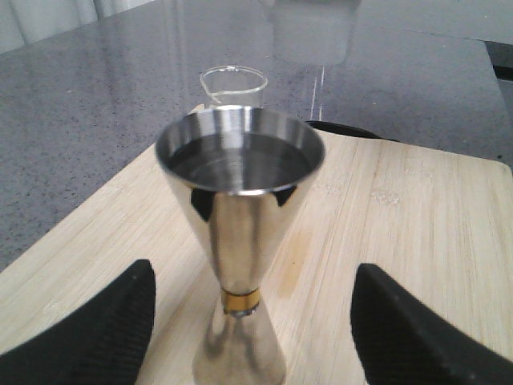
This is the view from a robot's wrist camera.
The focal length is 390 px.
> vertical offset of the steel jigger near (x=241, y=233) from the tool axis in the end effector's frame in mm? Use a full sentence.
To bring the jaws onto the steel jigger near (x=241, y=233) vertically in the wrist view, the gripper should travel 20 mm up.
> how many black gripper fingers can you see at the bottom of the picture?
there are two black gripper fingers.
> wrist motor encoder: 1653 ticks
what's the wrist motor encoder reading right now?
the wrist motor encoder reads 1653 ticks.
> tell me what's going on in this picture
a shiny metal double-ended jigger stands on a light wooden board between two dark gripper fingers, with clear glass or plastic items behind it on a speckled grey surface.
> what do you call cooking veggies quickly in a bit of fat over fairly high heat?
sautéing
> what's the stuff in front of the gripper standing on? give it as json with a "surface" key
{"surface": "light wooden board"}
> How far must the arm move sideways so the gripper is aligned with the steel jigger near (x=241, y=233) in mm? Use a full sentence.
In the left-right direction, the steel jigger near (x=241, y=233) is displaced from the claw by 4 mm to the left.
